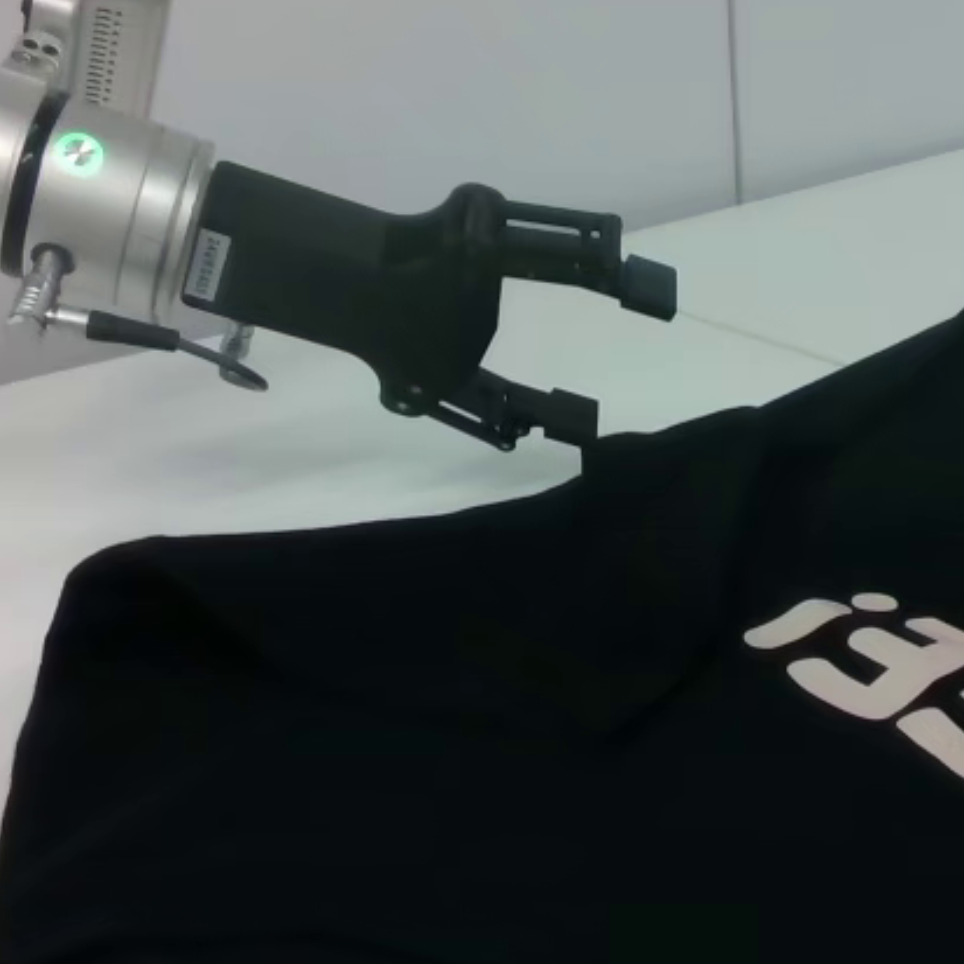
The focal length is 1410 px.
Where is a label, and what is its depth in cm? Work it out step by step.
Location: (213, 248)
Opposite edges: (199, 297), (216, 231)
Apparent span = √((216 − 199)² + (297 − 231)²) = 68 px
Physical span ≈ 2.1 cm
Distance from the camera = focal length × physical span / apparent span = 1410 × 2.1 / 68 = 43.5 cm
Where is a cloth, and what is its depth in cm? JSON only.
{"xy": [932, 664], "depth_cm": 39.1}
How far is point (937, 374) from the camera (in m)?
0.601
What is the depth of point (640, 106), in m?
0.907
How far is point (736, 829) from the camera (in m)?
0.331
